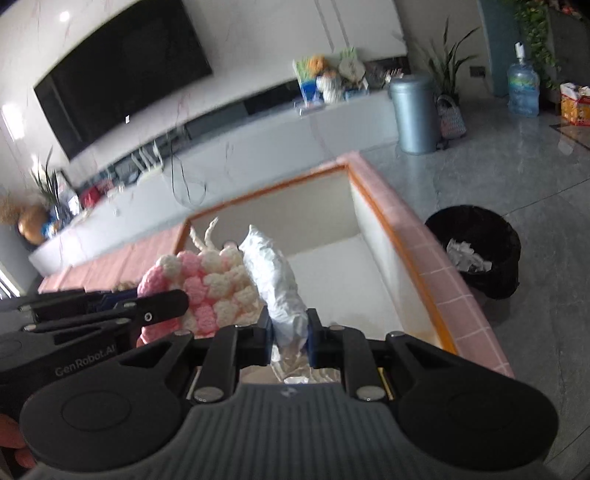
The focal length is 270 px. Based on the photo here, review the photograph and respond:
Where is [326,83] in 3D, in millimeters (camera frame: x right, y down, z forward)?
(195, -924, 1344)

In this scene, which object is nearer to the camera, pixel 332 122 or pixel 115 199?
pixel 332 122

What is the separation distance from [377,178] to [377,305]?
11.51 inches

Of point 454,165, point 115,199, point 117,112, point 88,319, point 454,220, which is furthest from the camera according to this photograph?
point 115,199

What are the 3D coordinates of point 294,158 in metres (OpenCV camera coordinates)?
(0.018, -0.516, 1.525)

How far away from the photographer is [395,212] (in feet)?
1.348

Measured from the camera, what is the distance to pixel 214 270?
0.658 feet

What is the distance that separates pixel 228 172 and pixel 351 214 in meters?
1.314

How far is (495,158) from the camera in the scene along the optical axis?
3.561 ft

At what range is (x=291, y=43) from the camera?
4.265 ft

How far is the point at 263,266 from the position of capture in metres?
0.145

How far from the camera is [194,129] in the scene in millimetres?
1586

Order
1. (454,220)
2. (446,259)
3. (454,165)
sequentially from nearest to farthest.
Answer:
(446,259) < (454,220) < (454,165)

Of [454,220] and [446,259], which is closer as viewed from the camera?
[446,259]

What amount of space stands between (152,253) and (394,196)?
502 millimetres

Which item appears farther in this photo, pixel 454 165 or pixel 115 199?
pixel 115 199

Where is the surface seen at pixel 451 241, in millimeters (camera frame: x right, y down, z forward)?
(434, -21, 659)

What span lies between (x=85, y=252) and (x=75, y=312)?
2.189 metres

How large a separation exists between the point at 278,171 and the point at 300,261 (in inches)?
50.06

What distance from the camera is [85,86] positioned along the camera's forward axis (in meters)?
1.154

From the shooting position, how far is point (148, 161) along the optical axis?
159.3 centimetres

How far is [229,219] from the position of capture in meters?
0.347

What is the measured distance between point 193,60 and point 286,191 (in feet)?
4.711
